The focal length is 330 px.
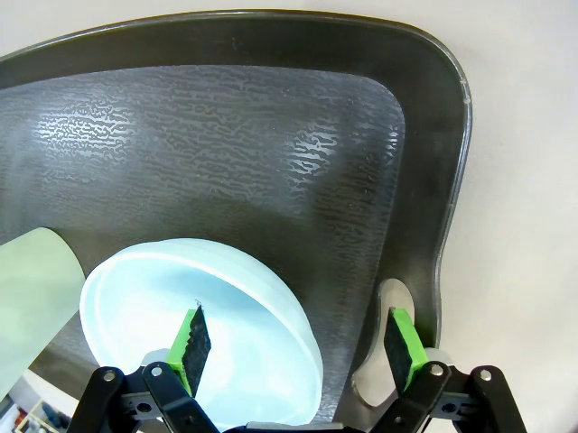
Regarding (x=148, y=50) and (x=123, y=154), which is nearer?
(x=148, y=50)

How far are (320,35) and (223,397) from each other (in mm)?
190

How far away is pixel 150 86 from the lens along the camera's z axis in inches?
5.38

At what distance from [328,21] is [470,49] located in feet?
0.204

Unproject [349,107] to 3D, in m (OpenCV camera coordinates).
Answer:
(0.024, -0.047, 0.126)

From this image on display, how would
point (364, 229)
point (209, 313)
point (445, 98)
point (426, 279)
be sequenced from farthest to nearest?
1. point (209, 313)
2. point (364, 229)
3. point (426, 279)
4. point (445, 98)

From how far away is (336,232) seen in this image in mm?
147

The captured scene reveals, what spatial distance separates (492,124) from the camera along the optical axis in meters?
0.117

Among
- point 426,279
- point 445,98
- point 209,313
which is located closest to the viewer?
point 445,98

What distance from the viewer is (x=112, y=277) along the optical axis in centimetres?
15.0

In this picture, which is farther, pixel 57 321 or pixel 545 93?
pixel 57 321

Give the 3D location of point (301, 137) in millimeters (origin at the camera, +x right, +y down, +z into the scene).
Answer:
(5, -36, 134)

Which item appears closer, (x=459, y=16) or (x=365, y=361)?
(x=459, y=16)

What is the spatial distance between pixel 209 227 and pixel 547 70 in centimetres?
17.9

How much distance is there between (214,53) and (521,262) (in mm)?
176

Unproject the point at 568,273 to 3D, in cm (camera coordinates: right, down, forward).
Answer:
(15.4, 2.8, 13.2)

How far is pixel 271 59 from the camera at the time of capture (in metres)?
0.122

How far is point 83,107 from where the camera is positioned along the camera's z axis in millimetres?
147

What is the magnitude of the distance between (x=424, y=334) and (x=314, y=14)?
12.8 centimetres

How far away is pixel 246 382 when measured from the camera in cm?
17.3

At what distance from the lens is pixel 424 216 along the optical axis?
0.403 feet

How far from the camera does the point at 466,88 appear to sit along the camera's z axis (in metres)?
0.090

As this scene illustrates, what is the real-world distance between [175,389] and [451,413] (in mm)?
85
